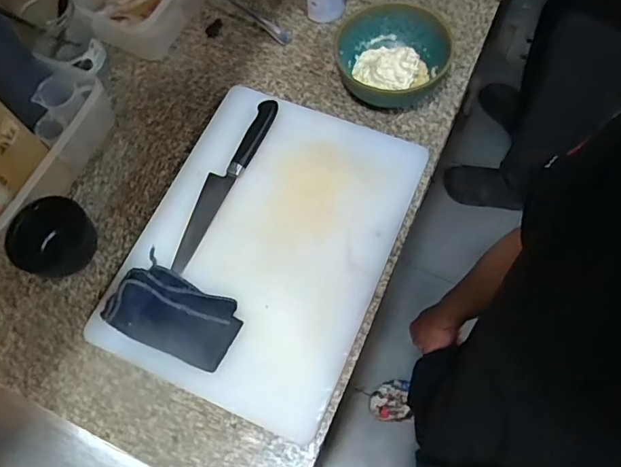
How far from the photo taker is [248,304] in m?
0.588

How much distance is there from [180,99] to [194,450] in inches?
19.17

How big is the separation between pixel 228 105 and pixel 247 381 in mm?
381

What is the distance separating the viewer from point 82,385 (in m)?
0.588

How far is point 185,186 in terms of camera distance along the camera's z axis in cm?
66.9

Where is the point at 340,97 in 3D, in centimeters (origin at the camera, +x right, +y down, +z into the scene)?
(4.4, -20.2, 73.4)

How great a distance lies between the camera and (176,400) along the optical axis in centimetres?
57.9

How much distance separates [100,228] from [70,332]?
0.141m

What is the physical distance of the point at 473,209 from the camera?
5.515ft

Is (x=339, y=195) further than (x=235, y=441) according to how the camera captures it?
Yes

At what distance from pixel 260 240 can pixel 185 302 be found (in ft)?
0.384

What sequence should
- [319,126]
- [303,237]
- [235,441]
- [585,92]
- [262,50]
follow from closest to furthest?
[235,441], [303,237], [319,126], [262,50], [585,92]

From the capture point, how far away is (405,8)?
0.699 m

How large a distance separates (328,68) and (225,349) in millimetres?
451

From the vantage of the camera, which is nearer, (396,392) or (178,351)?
(178,351)

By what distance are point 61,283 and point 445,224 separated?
4.287 ft

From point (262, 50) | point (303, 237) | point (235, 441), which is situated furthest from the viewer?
point (262, 50)

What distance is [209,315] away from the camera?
1.887ft

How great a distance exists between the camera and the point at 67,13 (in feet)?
2.247

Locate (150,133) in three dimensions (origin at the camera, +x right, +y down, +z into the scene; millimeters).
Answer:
(-235, -146, 726)

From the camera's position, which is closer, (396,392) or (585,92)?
(585,92)

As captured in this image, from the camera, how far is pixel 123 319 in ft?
1.894

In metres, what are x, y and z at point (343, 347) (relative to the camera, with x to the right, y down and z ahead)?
(0.038, 0.130, 0.569)
